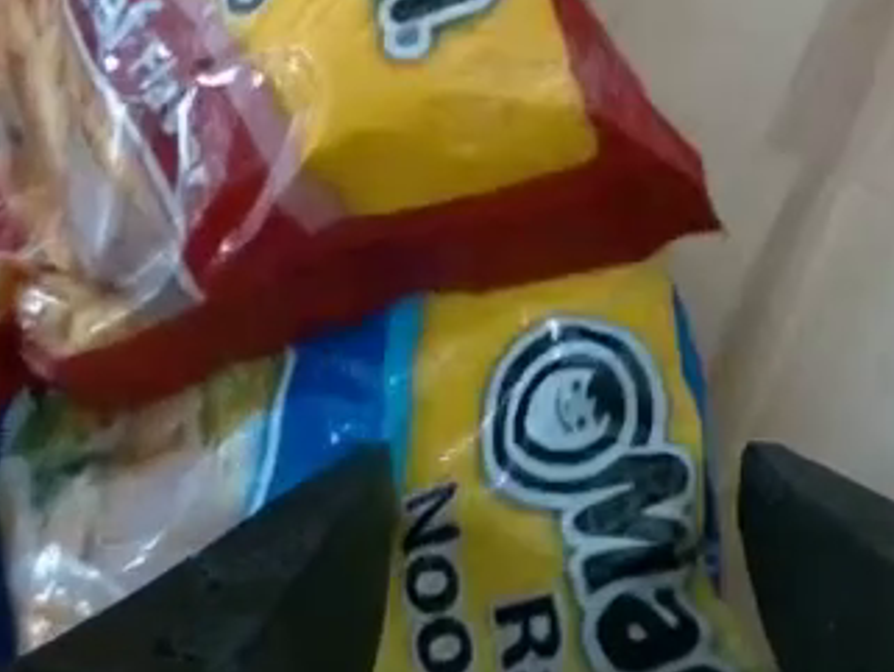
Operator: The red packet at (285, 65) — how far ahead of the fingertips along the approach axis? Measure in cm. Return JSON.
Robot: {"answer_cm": 1.6}
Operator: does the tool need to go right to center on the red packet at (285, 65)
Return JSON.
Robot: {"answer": false}
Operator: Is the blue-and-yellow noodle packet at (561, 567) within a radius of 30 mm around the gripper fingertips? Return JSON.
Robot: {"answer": true}
